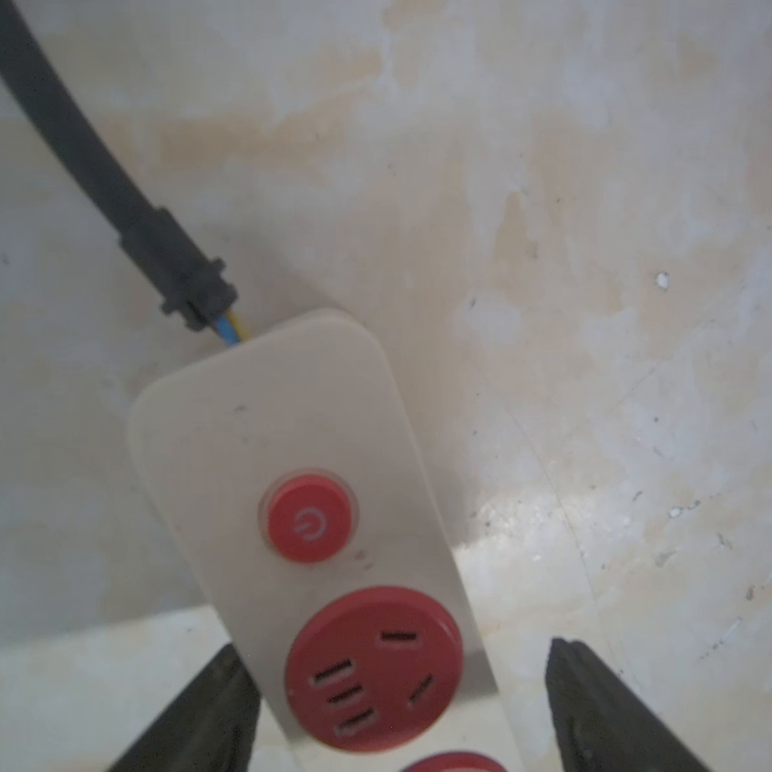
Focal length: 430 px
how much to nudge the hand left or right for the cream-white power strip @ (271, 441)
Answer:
About 19 millimeters left.
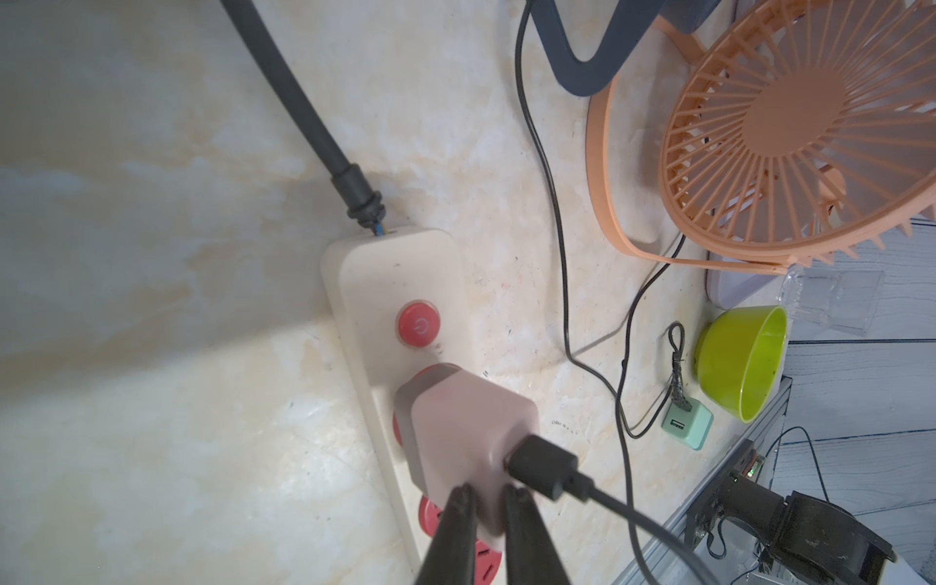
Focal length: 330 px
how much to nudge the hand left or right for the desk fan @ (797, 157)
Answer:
About 149 millimeters right.
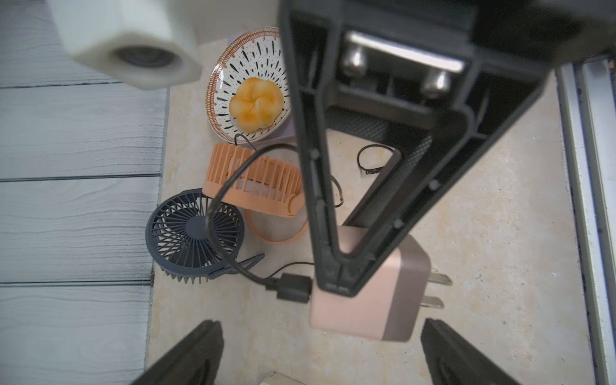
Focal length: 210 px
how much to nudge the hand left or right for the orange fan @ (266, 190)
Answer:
About 57 millimeters left.
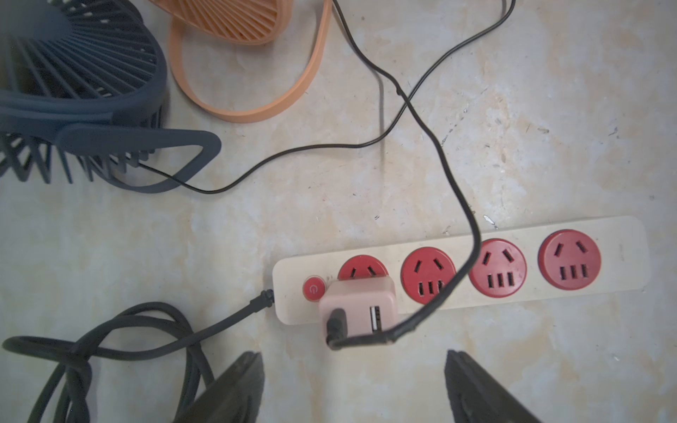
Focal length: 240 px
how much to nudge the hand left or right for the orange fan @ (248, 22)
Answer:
About 69 millimeters left.
